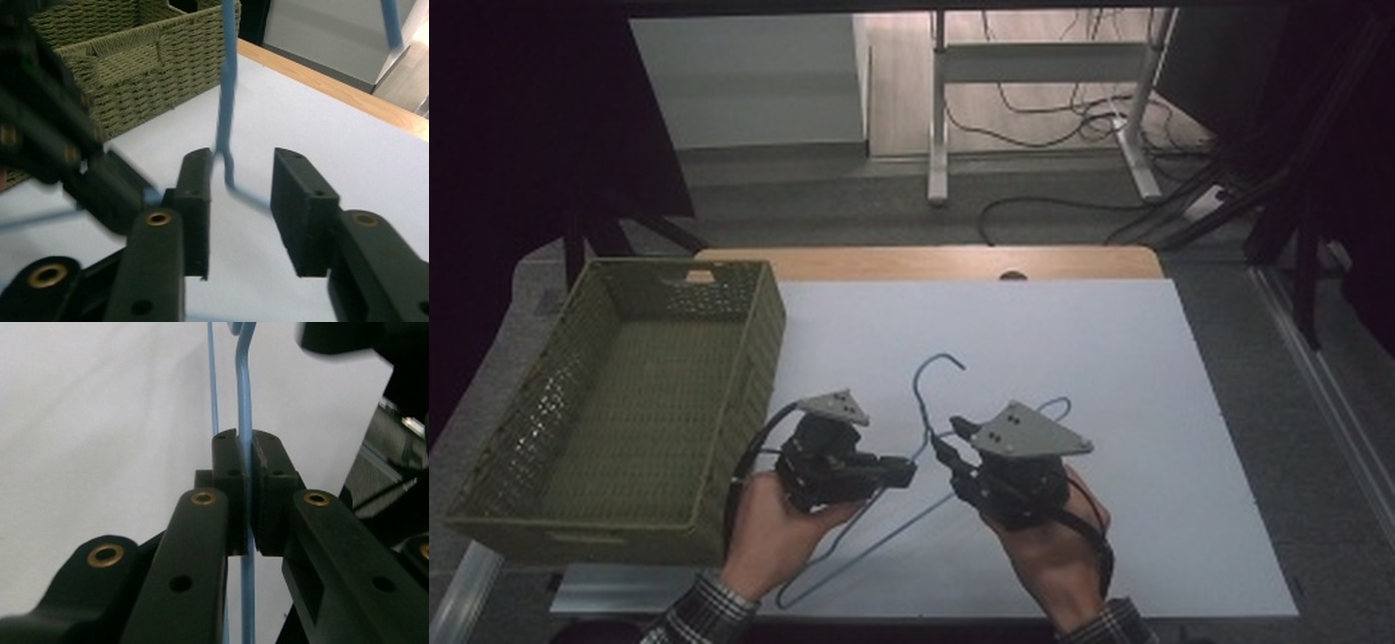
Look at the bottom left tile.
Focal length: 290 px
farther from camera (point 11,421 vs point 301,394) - point 301,394
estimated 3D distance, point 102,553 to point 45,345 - 26.0 cm
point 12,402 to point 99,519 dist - 11.3 cm
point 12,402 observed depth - 22.3 cm
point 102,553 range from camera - 6.3 cm
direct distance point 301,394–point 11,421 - 28.6 cm
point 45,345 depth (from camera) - 25.2 cm
